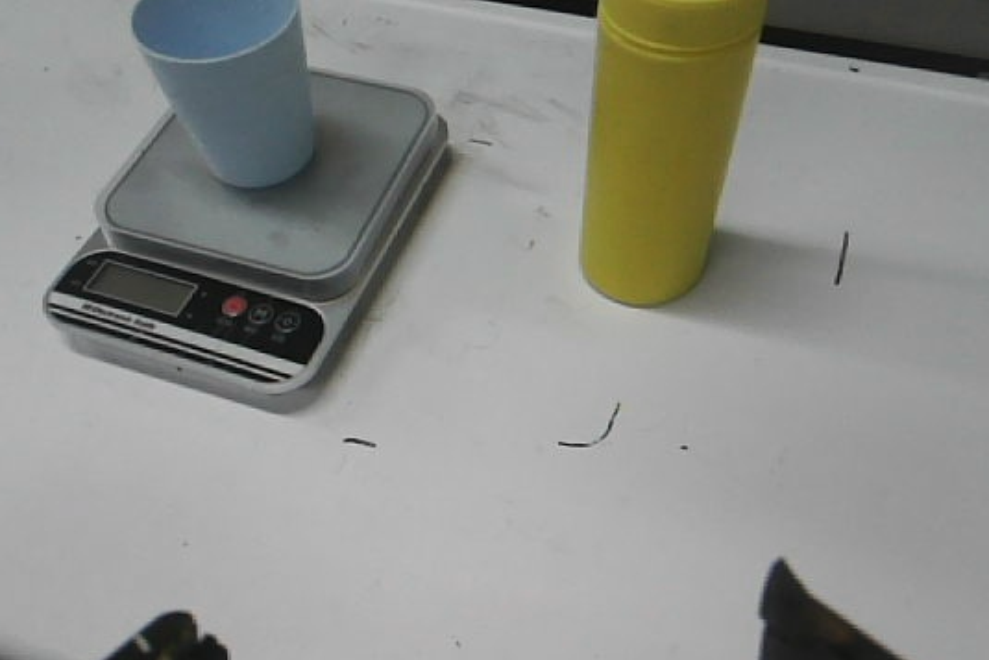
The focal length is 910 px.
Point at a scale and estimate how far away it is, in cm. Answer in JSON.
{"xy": [211, 285], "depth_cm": 45.0}
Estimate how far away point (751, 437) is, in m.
0.41
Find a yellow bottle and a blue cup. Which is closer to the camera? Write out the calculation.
Yellow bottle: at (671, 54), depth ≈ 33.1 cm
Blue cup: at (241, 95), depth ≈ 40.4 cm
Depths: 33.1 < 40.4
Closer to the camera: yellow bottle
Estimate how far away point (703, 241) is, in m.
0.44
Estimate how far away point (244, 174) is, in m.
0.45
